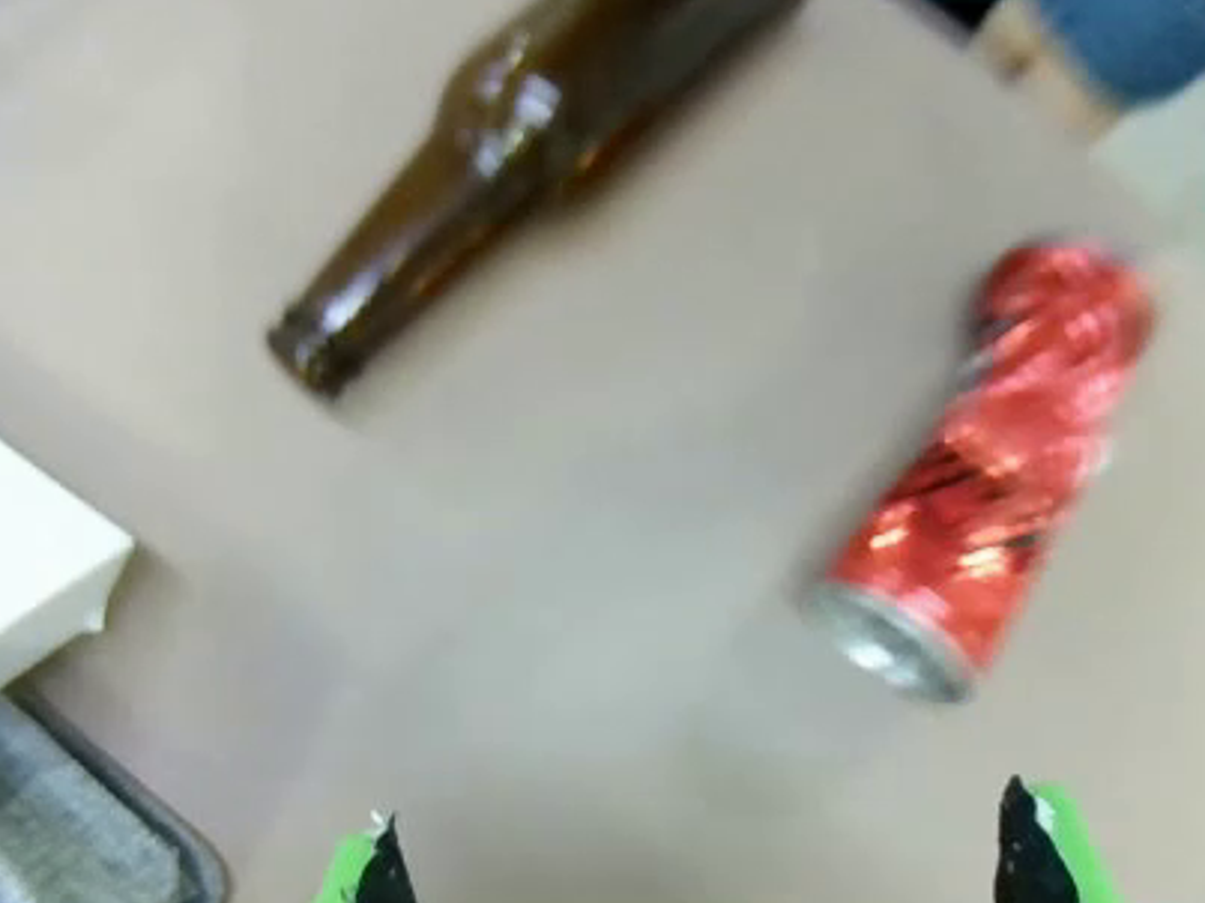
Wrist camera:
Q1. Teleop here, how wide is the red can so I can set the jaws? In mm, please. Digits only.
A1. 42

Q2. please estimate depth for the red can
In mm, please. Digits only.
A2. 269

